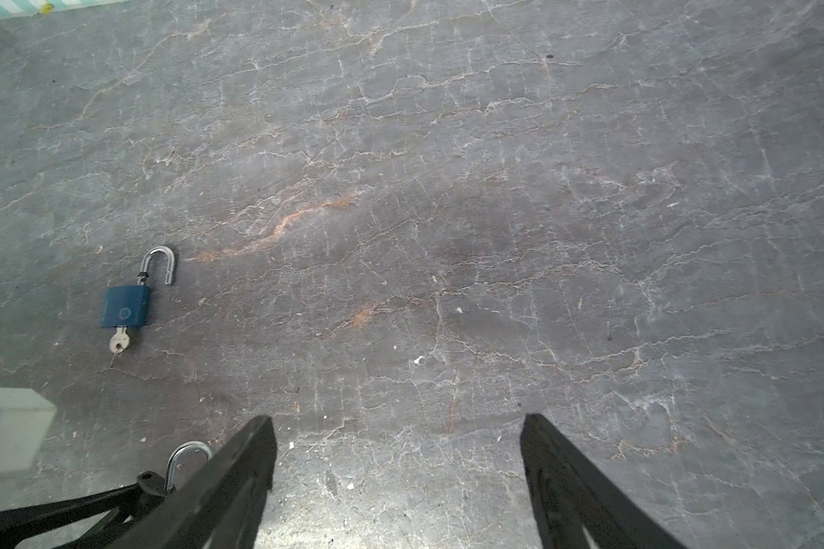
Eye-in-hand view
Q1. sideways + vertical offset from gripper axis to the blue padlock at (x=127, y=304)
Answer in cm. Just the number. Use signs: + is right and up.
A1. [-24.3, -6.8]

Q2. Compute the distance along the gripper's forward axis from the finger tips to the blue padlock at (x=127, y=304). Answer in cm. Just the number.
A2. 17.3

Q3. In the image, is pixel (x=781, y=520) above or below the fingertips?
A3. below

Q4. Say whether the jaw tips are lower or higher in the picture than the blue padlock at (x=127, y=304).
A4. lower

